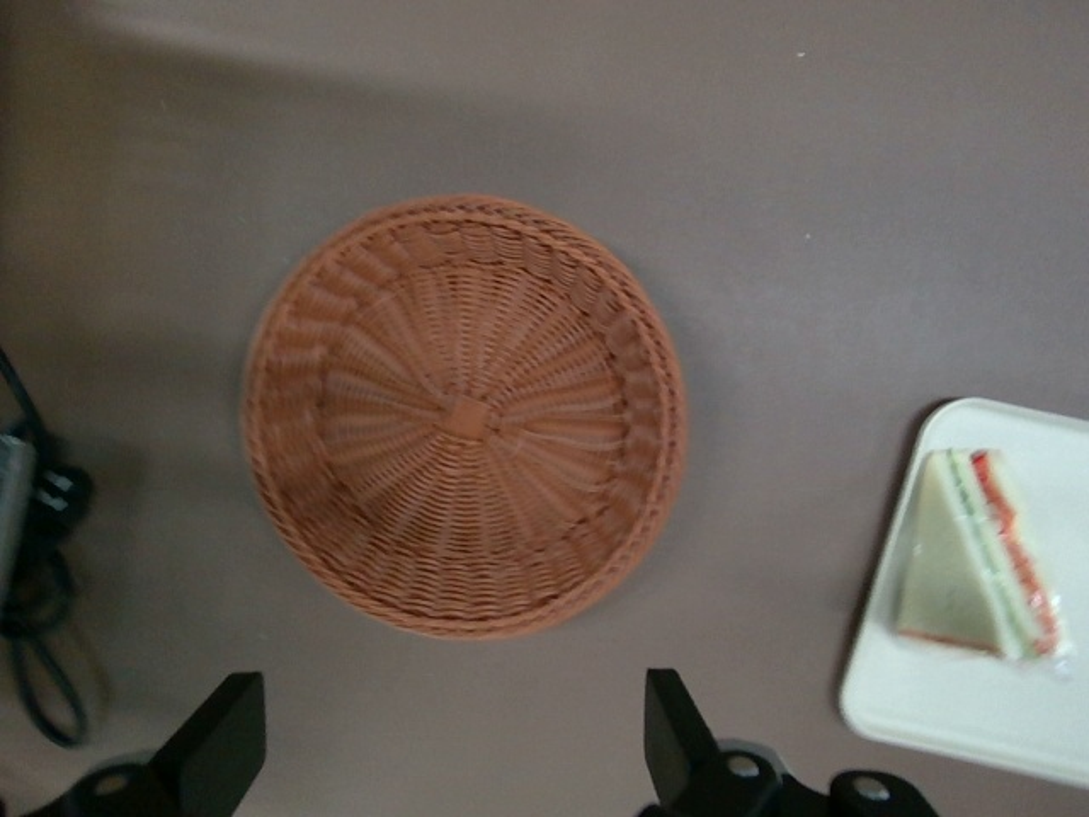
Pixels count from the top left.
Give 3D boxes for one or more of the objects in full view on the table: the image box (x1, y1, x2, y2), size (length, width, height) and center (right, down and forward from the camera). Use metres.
brown wicker basket: [243, 196, 686, 638], [0.285, 0.280, 0.060], [-0.054, 0.010, 0.458] m

